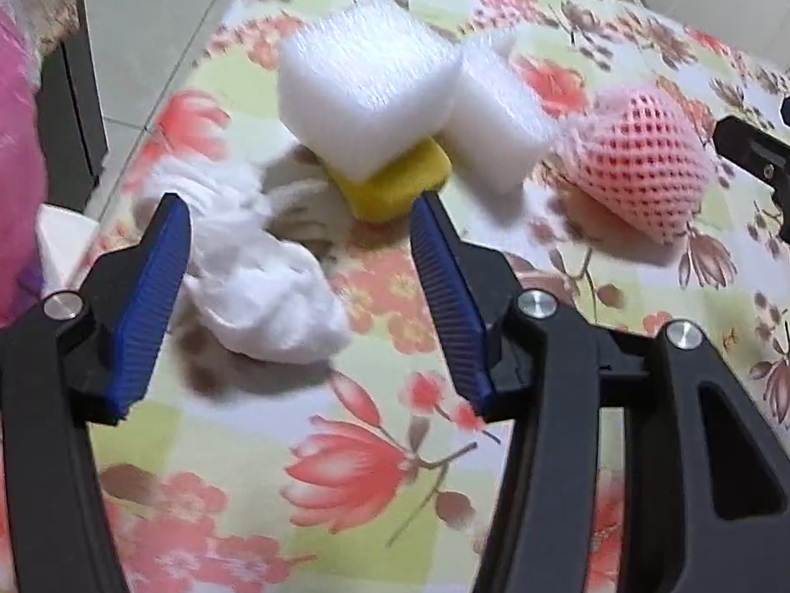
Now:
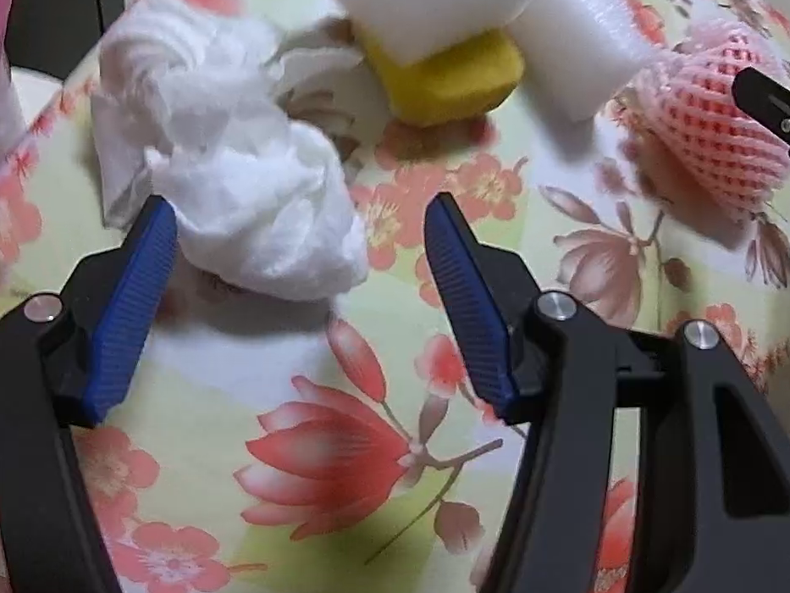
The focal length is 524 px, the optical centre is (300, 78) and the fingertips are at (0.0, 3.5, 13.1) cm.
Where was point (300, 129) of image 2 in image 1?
[288, 246]
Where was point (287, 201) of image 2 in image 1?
[287, 297]
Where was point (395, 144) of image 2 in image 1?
[360, 239]
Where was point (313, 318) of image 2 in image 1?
[318, 374]
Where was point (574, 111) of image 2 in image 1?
[501, 186]
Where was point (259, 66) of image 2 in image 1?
[252, 205]
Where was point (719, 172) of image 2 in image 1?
[636, 209]
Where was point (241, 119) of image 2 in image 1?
[247, 247]
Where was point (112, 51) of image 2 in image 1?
[142, 210]
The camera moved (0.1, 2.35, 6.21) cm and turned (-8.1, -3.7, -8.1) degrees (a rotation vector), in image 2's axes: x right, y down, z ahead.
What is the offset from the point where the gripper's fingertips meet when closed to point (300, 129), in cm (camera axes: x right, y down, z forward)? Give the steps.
Same point in image 1: (288, 246)
Lens distortion: too large to triangulate
Estimated depth ~ 14.4 cm
Right of the camera = (x - centre x) * depth / focal length = (300 - 300) * 14.4 / 524 = 0.0 cm
Down from the camera = (y - centre y) * depth / focal length = (129 - 78) * 14.4 / 524 = 1.4 cm
Offset = (right, down, depth) - fingertips = (0.0, 1.4, 14.4) - (0.0, 3.5, 13.1) = (0.0, -2.1, 1.3) cm
Between the fingers? no
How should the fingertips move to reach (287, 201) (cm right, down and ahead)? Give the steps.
Same point in image 1: (287, 297)
Lens distortion: too large to triangulate
Estimated depth ~ 13.1 cm
Right of the camera = (x - centre x) * depth / focal length = (287 - 300) * 13.1 / 524 = -0.3 cm
Down from the camera = (y - centre y) * depth / focal length = (201 - 78) * 13.1 / 524 = 3.1 cm
Offset = (right, down, depth) - fingertips = (-0.3, 3.1, 13.1) - (0.0, 3.5, 13.1) = (-0.3, -0.4, 0.0) cm
Between the fingers? yes
